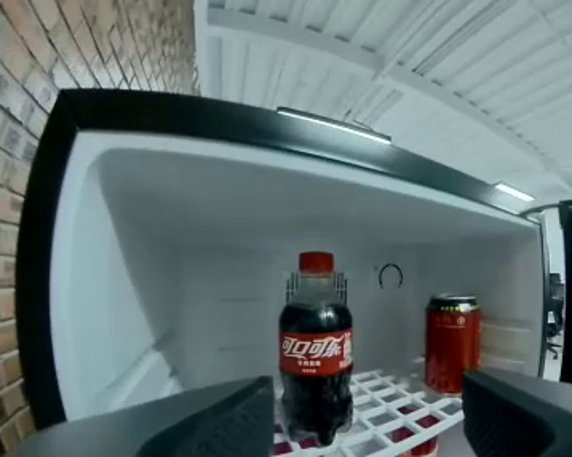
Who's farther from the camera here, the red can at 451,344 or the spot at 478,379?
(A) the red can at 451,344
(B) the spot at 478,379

A

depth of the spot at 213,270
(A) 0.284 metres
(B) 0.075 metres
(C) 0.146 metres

A

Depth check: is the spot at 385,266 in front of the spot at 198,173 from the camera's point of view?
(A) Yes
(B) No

B

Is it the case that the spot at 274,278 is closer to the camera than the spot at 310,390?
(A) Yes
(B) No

B

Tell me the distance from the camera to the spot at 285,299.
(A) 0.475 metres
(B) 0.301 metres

B

